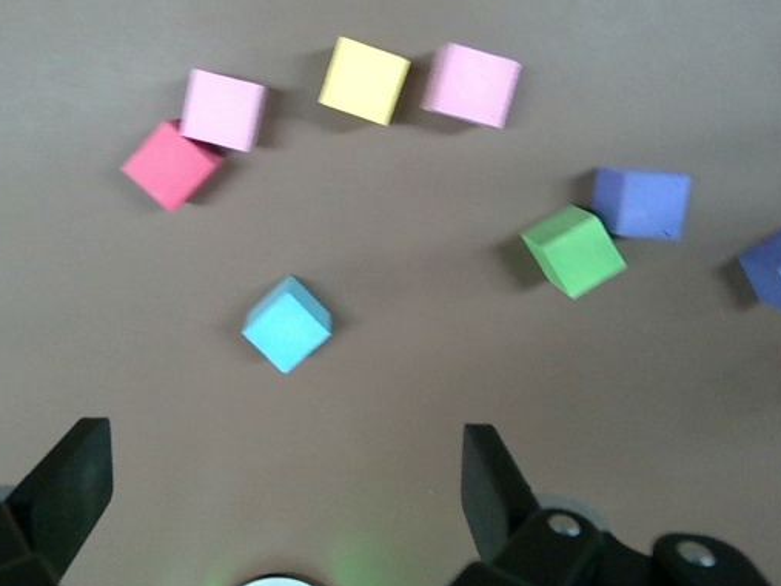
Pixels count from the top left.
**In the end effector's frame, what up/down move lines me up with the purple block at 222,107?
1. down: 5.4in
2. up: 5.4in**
2. up: 5.4in

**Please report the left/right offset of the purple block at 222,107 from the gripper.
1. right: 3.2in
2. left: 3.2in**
2. left: 3.2in

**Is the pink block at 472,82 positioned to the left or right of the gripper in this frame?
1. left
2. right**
2. right

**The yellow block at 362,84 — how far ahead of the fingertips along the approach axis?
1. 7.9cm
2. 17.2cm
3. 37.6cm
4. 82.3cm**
3. 37.6cm

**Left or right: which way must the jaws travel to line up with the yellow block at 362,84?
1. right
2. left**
1. right

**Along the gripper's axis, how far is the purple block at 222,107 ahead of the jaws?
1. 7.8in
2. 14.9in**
2. 14.9in

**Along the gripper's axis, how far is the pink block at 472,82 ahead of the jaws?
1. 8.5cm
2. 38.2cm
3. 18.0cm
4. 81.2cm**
2. 38.2cm

